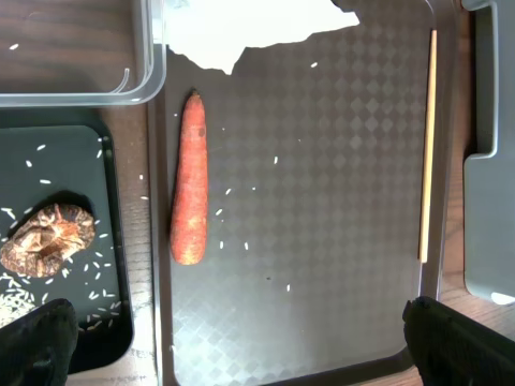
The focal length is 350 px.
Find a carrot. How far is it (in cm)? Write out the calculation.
Position in the image: (190, 208)
Edge pixels: (187, 264), (194, 91)
Size in the image = √((194 − 187)² + (264 − 91)²) = 173 px
Real size ≈ 14.0 cm
Distance from the camera = focal length × real size ÷ size in the image = 350 × 14.0 ÷ 173 = 28.3 cm
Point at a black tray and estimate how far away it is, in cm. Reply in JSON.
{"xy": [278, 314], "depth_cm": 33.6}
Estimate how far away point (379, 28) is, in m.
0.331
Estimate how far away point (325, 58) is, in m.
0.318
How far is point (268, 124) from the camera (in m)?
0.309
